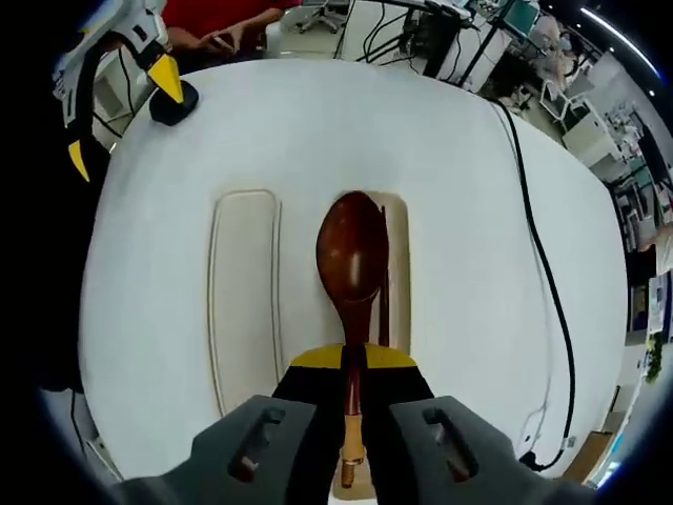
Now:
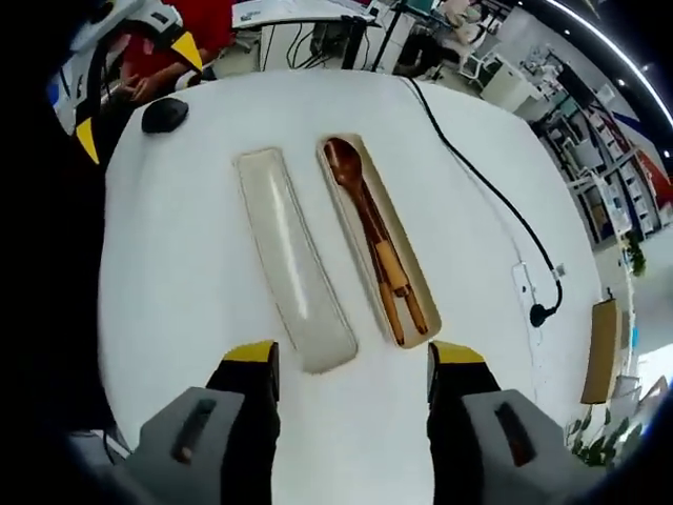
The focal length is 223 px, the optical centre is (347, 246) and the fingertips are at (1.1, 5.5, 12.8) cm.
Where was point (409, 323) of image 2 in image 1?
[364, 470]
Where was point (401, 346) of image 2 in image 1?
[343, 493]
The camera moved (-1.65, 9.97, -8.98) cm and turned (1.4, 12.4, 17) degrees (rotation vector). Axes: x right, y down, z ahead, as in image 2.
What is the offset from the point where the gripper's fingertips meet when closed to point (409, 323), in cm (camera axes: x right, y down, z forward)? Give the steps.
In image 1: (364, 470)
Lens distortion: too large to triangulate
Depth by eye ≈ 19.2 cm
Right of the camera ≈ 5.7 cm
Down from the camera ≈ 7.1 cm
Offset = (right, down, depth) − fingertips = (5.7, 7.1, 19.2) − (1.1, 5.5, 12.8) = (4.6, 1.6, 6.4) cm
Would closing now pinch that exact spot? no
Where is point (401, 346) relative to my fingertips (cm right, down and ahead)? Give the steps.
In image 1: (343, 493)
Lens distortion: too large to triangulate
Depth by eye ≈ 18.0 cm
Right of the camera ≈ 4.7 cm
Down from the camera ≈ 8.9 cm
Offset = (right, down, depth) − fingertips = (4.7, 8.9, 18.0) − (1.1, 5.5, 12.8) = (3.6, 3.4, 5.2) cm
Would closing now pinch that exact spot? no
